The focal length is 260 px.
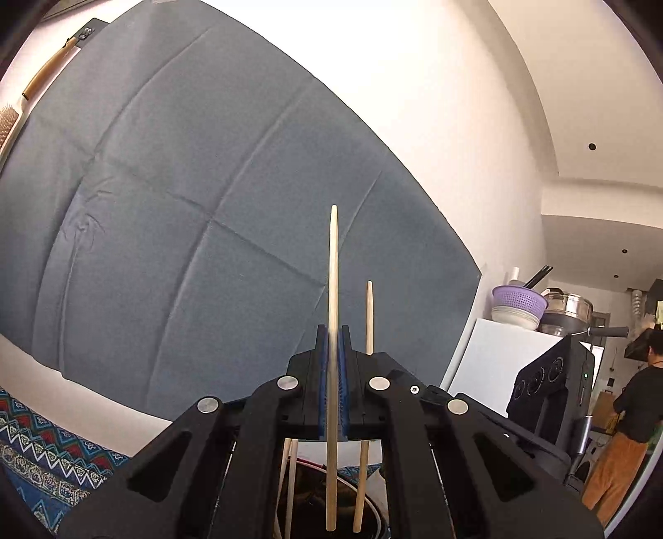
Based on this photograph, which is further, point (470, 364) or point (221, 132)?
point (470, 364)

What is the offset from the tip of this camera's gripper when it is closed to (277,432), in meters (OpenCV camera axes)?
(-0.014, 0.009, -0.073)

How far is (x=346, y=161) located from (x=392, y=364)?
359 mm

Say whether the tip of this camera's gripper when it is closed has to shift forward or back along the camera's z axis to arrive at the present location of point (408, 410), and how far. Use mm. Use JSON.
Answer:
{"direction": "back", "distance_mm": 67}

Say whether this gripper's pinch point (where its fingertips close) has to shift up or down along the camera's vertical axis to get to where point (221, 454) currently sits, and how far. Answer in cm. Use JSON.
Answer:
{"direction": "down", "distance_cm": 1.9}

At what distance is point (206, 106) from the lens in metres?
0.271

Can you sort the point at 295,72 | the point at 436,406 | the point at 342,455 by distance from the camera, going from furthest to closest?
the point at 342,455
the point at 295,72
the point at 436,406

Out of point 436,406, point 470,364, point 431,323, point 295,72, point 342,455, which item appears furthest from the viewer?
point 470,364

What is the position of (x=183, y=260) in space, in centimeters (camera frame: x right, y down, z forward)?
(-18.6, -1.2, 28.7)

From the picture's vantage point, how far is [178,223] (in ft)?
0.912

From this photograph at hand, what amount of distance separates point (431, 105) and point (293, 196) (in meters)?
0.504

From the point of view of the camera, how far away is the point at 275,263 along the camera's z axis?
363 mm

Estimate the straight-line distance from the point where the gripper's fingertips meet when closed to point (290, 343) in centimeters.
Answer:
28.0

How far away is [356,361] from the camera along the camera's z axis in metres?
0.090

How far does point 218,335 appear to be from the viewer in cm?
32.4

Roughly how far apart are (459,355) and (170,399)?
86.2 centimetres

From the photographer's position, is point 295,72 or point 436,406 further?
point 295,72

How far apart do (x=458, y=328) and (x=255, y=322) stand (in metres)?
0.662

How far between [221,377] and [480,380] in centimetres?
79.5

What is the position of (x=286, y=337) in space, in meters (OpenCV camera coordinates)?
(-0.068, 0.105, 0.385)

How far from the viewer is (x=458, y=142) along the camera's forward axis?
0.637 metres

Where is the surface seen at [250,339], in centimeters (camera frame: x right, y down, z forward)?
(-11.7, 10.2, 35.1)

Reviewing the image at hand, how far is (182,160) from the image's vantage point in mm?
268

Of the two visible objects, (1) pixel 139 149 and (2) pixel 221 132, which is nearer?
(1) pixel 139 149

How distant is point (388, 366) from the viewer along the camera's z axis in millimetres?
156

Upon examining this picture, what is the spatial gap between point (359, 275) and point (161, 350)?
348 mm

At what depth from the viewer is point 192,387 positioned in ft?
1.006
